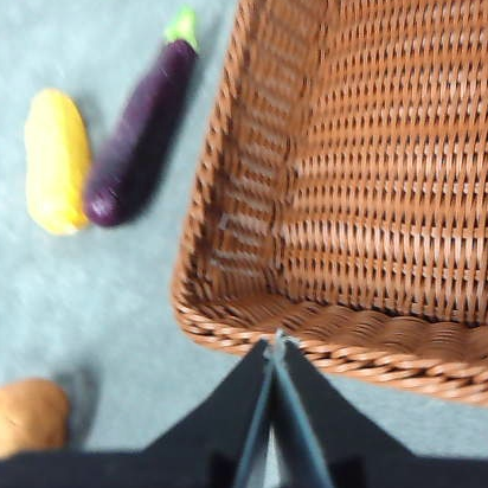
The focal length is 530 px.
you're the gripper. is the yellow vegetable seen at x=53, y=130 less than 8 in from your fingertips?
No.
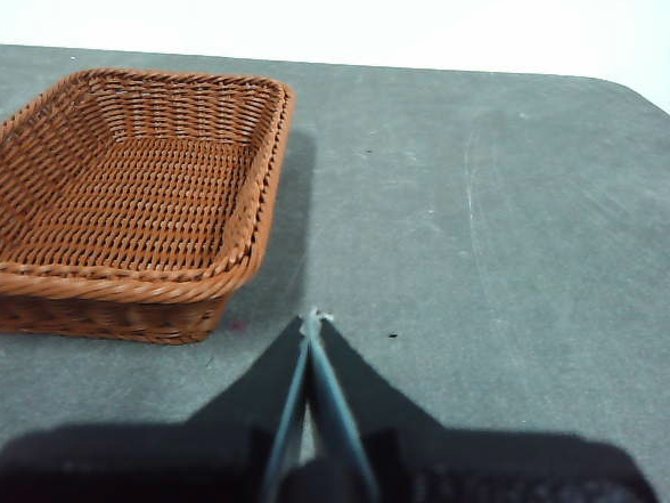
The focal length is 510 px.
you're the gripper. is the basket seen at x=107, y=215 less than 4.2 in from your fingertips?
No.
